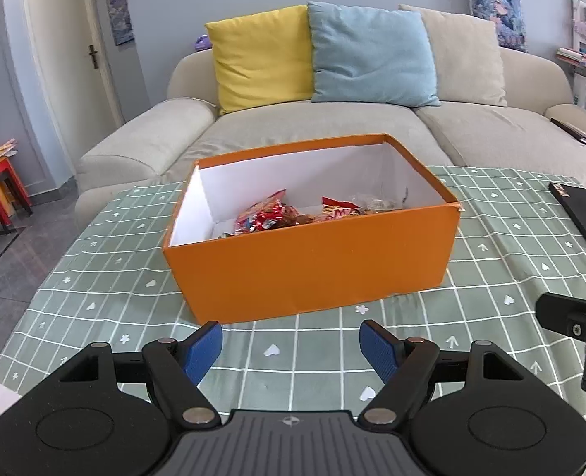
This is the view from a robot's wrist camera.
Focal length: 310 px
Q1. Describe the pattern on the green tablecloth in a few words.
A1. white grid lines with small flowers

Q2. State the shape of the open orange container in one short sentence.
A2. It is rectangular.

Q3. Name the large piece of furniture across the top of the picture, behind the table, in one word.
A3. sofa

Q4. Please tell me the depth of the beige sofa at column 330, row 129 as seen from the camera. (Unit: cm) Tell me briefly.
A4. 75.5 centimetres.

